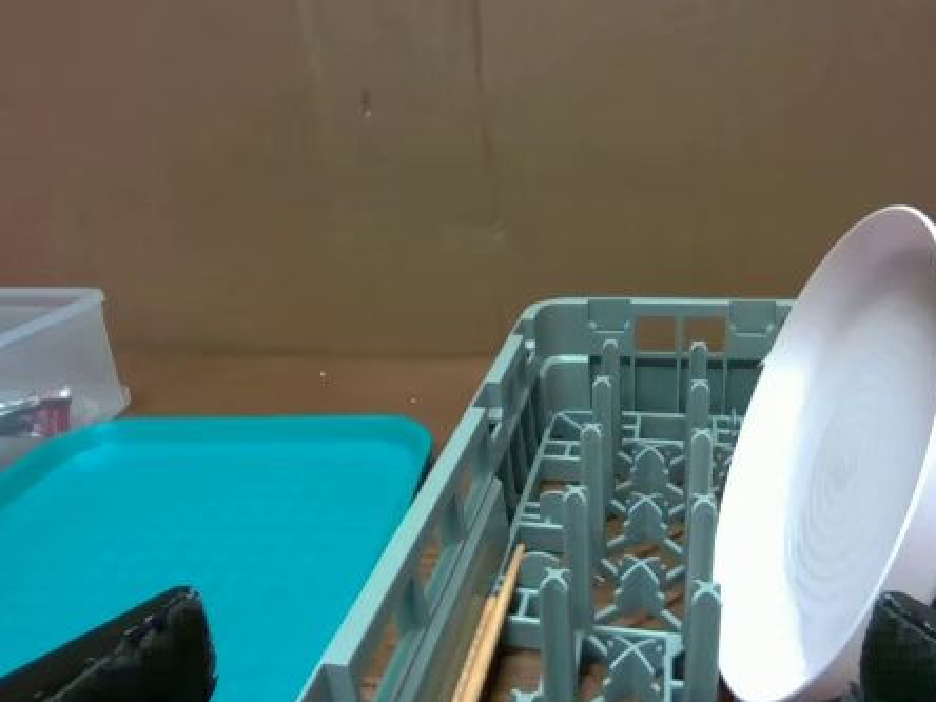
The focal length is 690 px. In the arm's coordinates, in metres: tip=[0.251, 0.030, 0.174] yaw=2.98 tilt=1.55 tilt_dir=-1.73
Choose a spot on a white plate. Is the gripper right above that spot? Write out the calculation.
White plate: pixel (861, 456)
Going straight down, the gripper lands: below the image
Gap right in the image ≈ 0.119 m
Gap up in the image ≈ 0.149 m
Image right, in the arm's axes = (cos(yaw), sin(yaw)) = (cos(2.98), sin(2.98)) = (-0.987, 0.161)
Image up, in the arm's axes = (-sin(yaw), cos(yaw)) = (-0.161, -0.987)
Move = gap right × image right + gap up × image up = 0.119 × (-0.987, 0.161) + 0.149 × (-0.161, -0.987) = (-0.141, -0.128) m
Goal = tip + move = (0.251, 0.030) + (-0.141, -0.128) = (0.110, -0.098) m
Distance to move = √((-0.141)² + (-0.128)²) = 0.190 m
Lined up (within 0.02 m)? 0.190 ≥ 0.02, so no
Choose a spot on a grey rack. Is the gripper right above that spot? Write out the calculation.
Grey rack: pixel (646, 410)
Going straight down, the gripper lands: below the image
Gap right in the image ≈ 0.068 m
Gap up in the image ≈ 0.362 m
Image right, in the arm's axes = (cos(yaw), sin(yaw)) = (cos(2.98), sin(2.98)) = (-0.987, 0.161)
Image up, in the arm's axes = (-sin(yaw), cos(yaw)) = (-0.161, -0.987)
Move = gap right × image right + gap up × image up = 0.068 × (-0.987, 0.161) + 0.362 × (-0.161, -0.987) = (-0.125, -0.346) m
Goal = tip + move = (0.251, 0.030) + (-0.125, -0.346) = (0.126, -0.316) m
Distance to move = √((-0.125)² + (-0.346)²) = 0.368 m
Lined up (within 0.02 m)? 0.368 ≥ 0.02, so no
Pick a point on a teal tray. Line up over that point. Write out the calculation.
Teal tray: pixel (247, 509)
Going straight down, the gripper lands: below the image
Gap right in the image ≈ -0.201 m
Gap up in the image ≈ 0.293 m
Image right, in the arm's axes = (cos(yaw), sin(yaw)) = (cos(2.98), sin(2.98)) = (-0.987, 0.161)
Image up, in the arm's axes = (-sin(yaw), cos(yaw)) = (-0.161, -0.987)
Move = gap right × image right + gap up × image up = -0.201 × (-0.987, 0.161) + 0.293 × (-0.161, -0.987) = (0.151, -0.322) m
Goal = tip + move = (0.251, 0.030) + (0.151, -0.322) = (0.402, -0.292) m
Distance to move = √(0.151² + (-0.322)²) = 0.356 m
Lined up before moving (within 0.02 m)? 0.356 ≥ 0.02, so no
